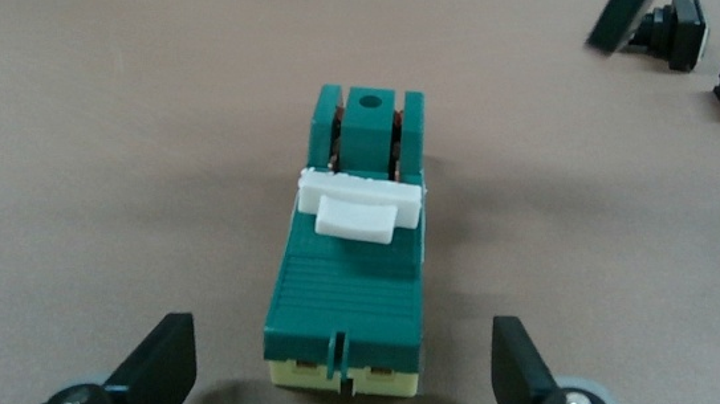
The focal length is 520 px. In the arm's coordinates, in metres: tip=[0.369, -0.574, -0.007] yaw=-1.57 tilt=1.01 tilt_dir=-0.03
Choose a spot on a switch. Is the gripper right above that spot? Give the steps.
Switch: pixel (349, 273)
Where the gripper would land: (343, 345)
Offset right in the picture ≈ 0.002 m
Offset up in the picture ≈ 0.007 m
Picture right, in the arm's axes = (cos(yaw), sin(yaw)) = (cos(-1.57), sin(-1.57)) = (0.001, -1.000)
Picture up, in the arm's axes = (-sin(yaw), cos(yaw)) = (1.000, 0.001)
Move = offset right × picture right + offset up × picture up = 0.002 × (0.001, -1.000) + 0.007 × (1.000, 0.001) = (0.007, -0.002) m
Goal = tip + move = (0.369, -0.574) + (0.007, -0.002) = (0.376, -0.576) m
Length of the move = √(0.007² + (-0.002)²) = 0.007 m
Lined up (within 0.02 m)? 0.007 < 0.02, so yes
